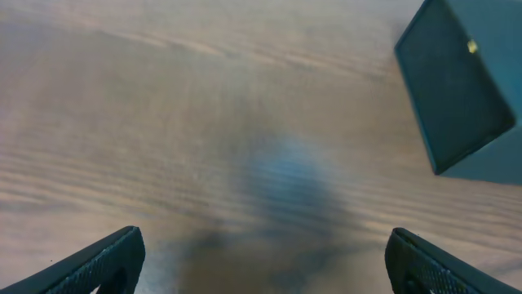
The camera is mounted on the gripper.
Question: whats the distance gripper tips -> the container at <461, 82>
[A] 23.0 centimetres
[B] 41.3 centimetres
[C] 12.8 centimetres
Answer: A

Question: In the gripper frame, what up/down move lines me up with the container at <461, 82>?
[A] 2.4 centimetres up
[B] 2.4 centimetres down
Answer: A

